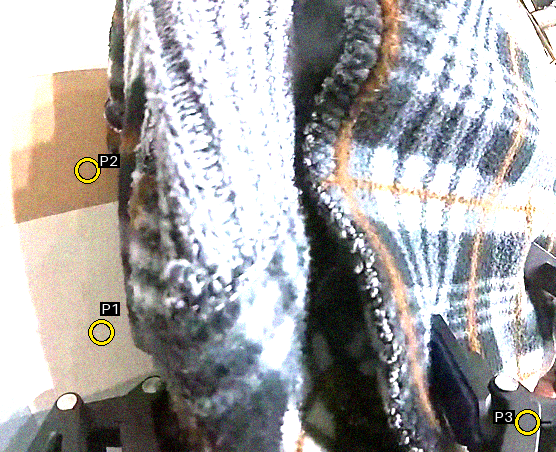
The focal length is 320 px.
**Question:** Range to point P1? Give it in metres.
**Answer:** around 0.092 m

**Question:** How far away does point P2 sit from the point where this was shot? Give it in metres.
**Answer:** around 0.103 m

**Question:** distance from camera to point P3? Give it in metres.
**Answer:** around 0.048 m

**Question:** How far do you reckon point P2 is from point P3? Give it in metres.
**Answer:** around 0.153 m

